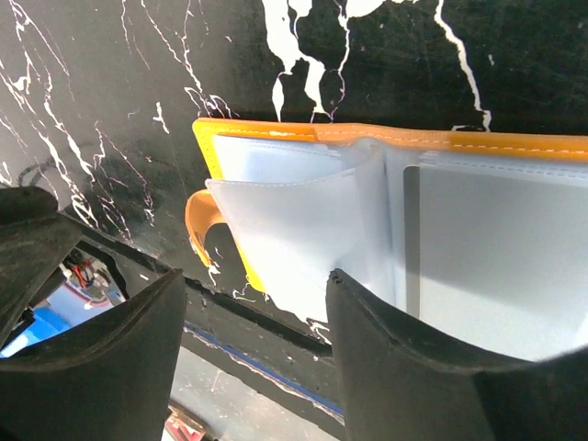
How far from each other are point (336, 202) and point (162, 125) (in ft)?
0.329

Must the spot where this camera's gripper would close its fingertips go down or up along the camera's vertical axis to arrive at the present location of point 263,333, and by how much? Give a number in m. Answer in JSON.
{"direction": "down", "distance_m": 0.061}

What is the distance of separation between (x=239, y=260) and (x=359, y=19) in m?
0.152

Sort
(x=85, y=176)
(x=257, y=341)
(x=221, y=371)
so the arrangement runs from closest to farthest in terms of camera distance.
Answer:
(x=85, y=176)
(x=257, y=341)
(x=221, y=371)

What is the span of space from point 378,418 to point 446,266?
0.068 metres

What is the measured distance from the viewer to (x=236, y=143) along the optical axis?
0.503ft

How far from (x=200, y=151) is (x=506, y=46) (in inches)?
4.92

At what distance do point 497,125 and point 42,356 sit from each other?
0.118m

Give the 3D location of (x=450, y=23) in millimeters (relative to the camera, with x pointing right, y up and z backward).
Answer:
(38, 48, -101)

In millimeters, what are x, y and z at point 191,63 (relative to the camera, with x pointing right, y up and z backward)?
(-39, 60, -150)

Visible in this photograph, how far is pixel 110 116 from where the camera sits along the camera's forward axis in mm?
200

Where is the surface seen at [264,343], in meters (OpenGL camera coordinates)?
(-0.023, -0.092, -0.298)

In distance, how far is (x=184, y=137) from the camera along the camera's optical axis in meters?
0.181

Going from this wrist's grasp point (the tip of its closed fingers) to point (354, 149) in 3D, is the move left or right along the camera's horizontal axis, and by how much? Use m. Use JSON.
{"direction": "right", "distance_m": 0.033}

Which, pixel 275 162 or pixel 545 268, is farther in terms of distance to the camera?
pixel 275 162

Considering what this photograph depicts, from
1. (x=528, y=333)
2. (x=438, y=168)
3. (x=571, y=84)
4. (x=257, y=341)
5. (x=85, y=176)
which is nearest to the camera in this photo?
(x=571, y=84)

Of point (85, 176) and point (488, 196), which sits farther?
point (85, 176)

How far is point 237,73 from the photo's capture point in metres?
0.142

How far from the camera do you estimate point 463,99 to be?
4.38 inches

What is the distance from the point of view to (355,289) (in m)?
0.119

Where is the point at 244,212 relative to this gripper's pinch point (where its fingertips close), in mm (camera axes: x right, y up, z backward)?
(-4, 24, -1)

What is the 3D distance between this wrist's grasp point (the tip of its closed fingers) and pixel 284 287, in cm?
3.4

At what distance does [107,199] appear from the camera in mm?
270

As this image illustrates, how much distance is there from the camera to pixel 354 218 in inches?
5.29

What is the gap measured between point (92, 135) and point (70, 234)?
108mm

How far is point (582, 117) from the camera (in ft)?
0.331
